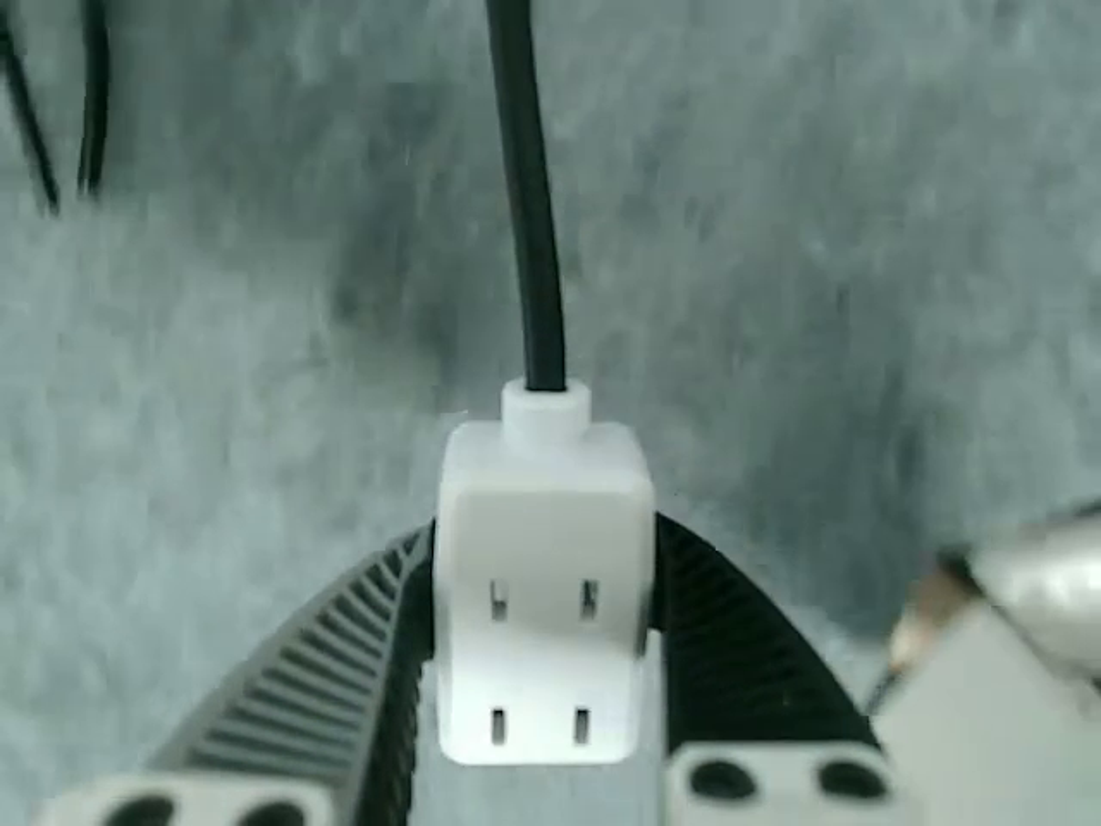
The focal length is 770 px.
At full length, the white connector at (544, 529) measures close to 5.5 cm.
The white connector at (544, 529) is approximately 3.0 cm in width.
